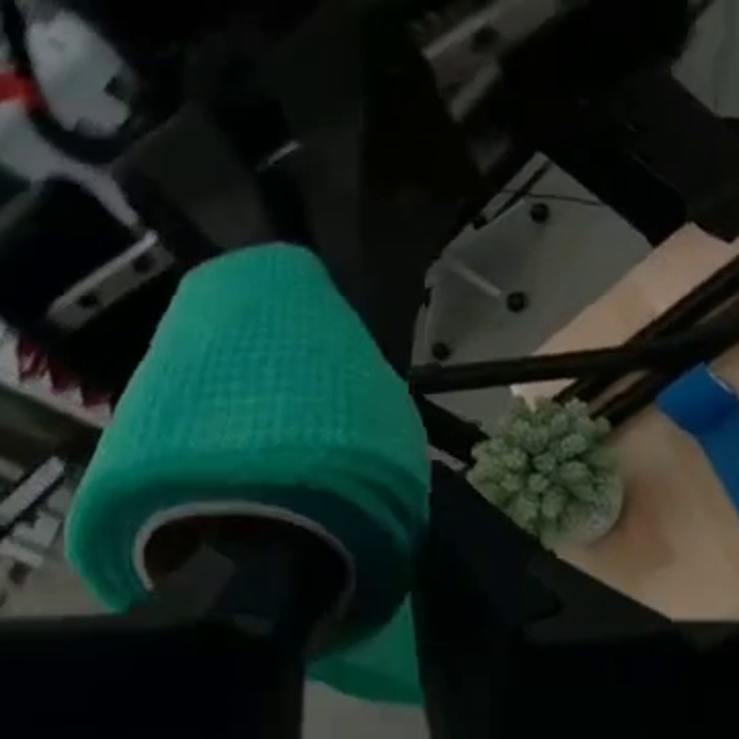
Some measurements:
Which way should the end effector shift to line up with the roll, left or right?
The side of the gripper that the roll is on is the left.
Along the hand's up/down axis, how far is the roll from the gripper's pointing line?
The vertical component of the roll's offset from the gripper axis, in the wrist image, is 0.019 metres up.
